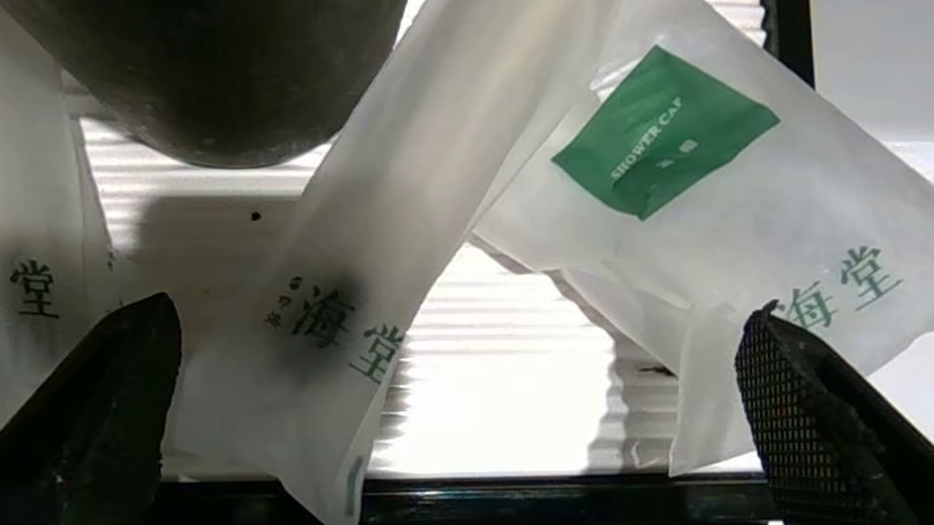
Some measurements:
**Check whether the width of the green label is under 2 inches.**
Yes.

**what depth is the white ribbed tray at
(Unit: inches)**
About 6.4 inches.

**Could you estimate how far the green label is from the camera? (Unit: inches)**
About 6.0 inches.

